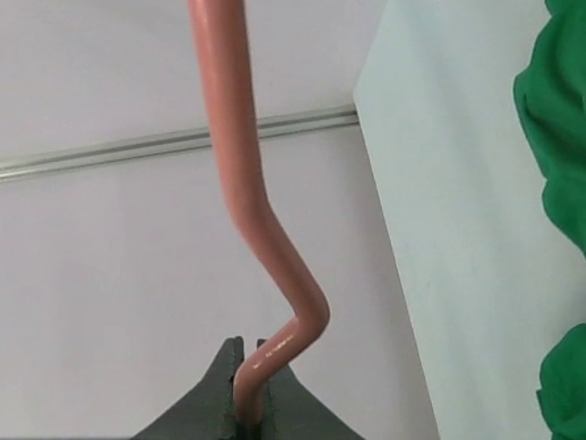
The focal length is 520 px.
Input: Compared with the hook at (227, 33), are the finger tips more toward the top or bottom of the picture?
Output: Bottom.
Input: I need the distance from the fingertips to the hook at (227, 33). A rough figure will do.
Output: 99 millimeters.
